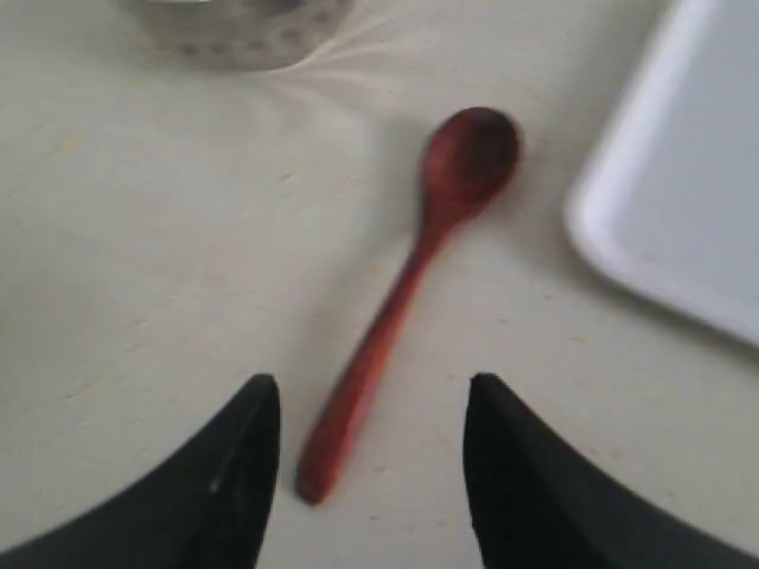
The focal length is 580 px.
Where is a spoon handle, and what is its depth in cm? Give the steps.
Position in the image: (344, 415)
Edges: (305, 499), (428, 231)
Size in pixels = √((428 - 305)² + (499 - 231)²) = 295 px
Physical size ≈ 11.3 cm
Depth = focal length × physical size / size in pixels = 580 × 11.3 / 295 = 22.2 cm
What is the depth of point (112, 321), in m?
0.25
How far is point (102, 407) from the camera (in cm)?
23.4
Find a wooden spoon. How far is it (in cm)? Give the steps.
Position in the image: (472, 154)
Edges: (304, 446), (497, 112)
Size in pixels = √((497 - 304)² + (446 - 112)²) = 386 px
Physical size ≈ 16.6 cm
Depth = focal length × physical size / size in pixels = 580 × 16.6 / 386 = 24.9 cm
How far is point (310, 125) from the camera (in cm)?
29.9
